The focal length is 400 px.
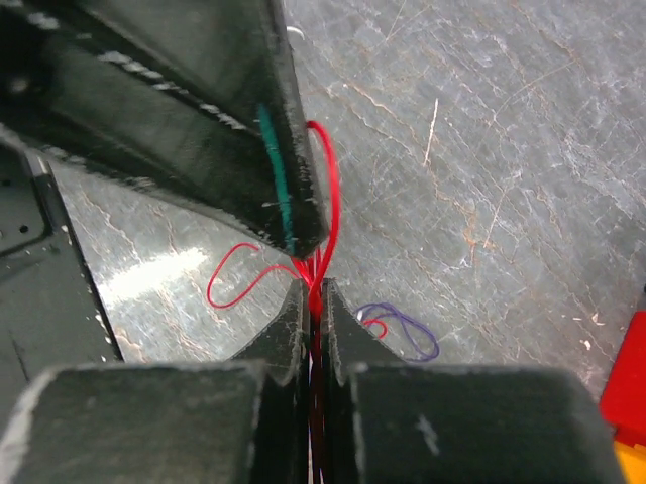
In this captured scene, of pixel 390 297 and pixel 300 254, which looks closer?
pixel 300 254

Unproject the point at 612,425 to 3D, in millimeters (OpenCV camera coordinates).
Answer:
(232, 145, 311)

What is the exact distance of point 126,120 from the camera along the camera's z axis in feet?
0.268

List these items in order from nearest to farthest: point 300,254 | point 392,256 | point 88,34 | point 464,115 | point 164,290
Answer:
point 88,34, point 300,254, point 164,290, point 392,256, point 464,115

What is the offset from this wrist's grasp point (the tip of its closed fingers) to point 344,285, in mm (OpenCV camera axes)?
(21, 17, 175)

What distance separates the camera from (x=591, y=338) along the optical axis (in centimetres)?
34.0

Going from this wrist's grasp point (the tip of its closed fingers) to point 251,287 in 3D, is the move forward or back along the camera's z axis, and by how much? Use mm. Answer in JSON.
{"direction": "forward", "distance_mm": 166}

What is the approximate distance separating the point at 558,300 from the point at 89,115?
1.228 feet

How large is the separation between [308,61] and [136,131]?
0.310 metres

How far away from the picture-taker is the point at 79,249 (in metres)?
0.308

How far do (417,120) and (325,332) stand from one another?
12.10 inches

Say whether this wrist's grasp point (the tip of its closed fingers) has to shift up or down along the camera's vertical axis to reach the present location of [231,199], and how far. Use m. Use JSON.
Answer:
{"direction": "up", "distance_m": 0.029}

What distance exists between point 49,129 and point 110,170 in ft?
0.042

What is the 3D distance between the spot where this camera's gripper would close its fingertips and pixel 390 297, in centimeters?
18.9

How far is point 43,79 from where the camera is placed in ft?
0.239

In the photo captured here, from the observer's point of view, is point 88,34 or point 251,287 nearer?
point 88,34

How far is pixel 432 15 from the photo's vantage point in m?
0.382

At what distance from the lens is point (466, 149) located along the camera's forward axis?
35.9 centimetres

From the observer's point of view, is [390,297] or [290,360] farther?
[390,297]

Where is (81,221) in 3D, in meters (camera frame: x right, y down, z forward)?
(-0.190, -0.017, 0.310)

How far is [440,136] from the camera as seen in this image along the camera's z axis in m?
0.359

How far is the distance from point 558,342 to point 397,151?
21.6cm

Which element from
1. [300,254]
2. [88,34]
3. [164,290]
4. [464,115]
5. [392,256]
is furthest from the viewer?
[464,115]

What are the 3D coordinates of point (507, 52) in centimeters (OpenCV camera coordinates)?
(18.3, -18.7, 38.4)

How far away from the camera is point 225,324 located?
308 millimetres

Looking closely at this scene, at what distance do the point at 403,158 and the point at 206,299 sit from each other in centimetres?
20.6

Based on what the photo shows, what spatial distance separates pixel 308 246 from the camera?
0.110 meters
